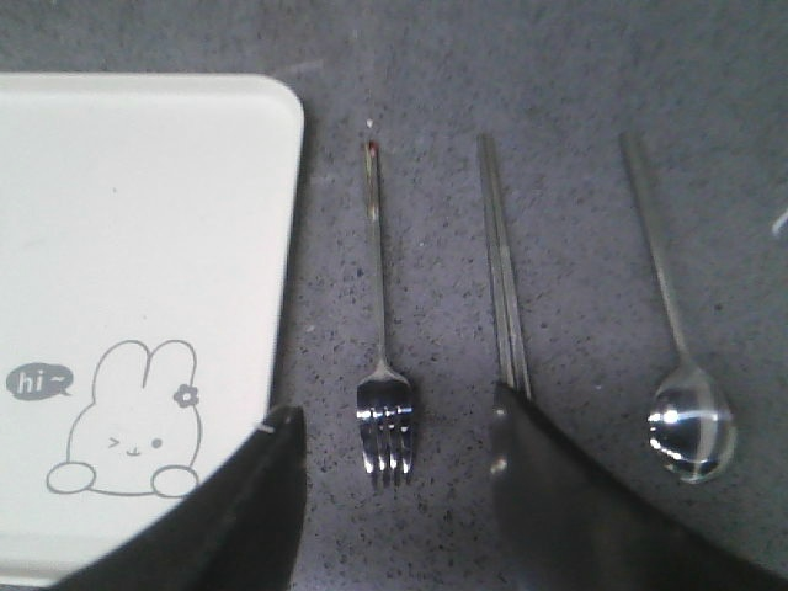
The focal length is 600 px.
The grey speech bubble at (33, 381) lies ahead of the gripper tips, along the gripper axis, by 15.4 centimetres.
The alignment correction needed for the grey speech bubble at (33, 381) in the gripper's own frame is 17.2 centimetres left and 7.4 centimetres down.
